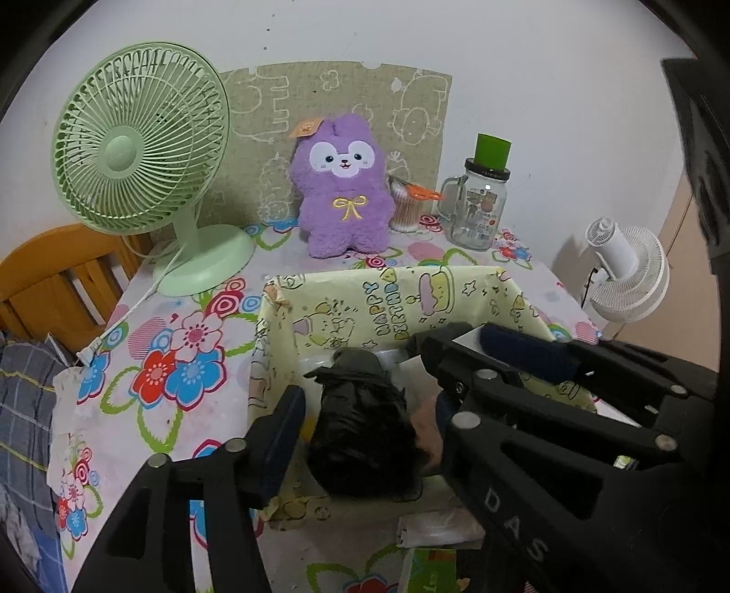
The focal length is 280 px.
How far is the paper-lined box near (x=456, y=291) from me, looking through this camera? 8.8 inches.
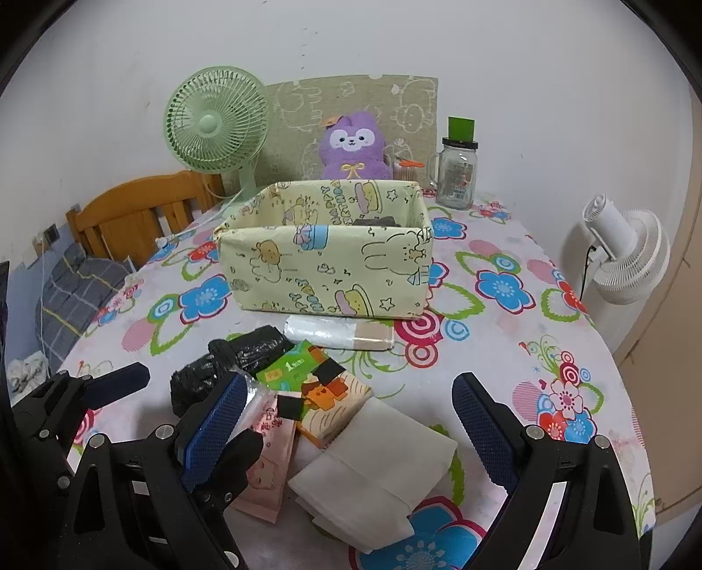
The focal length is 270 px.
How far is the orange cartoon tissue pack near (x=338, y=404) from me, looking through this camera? 6.6 inches.
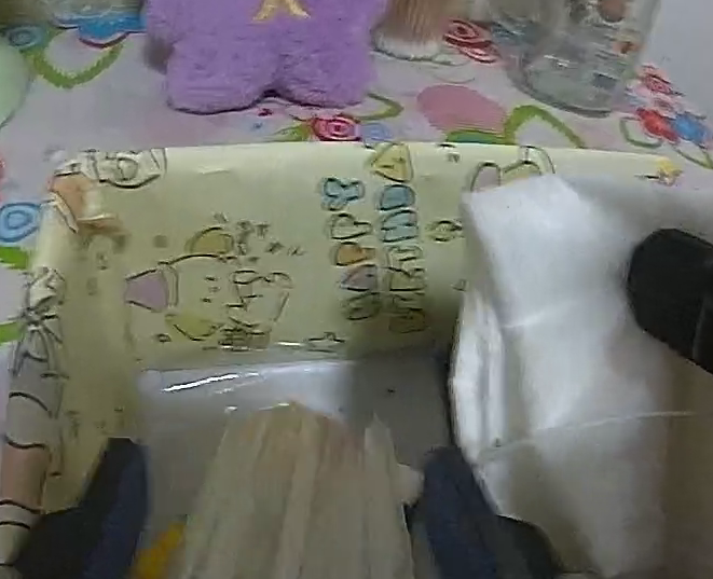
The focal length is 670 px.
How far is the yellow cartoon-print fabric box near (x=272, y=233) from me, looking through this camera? 7.2 inches.
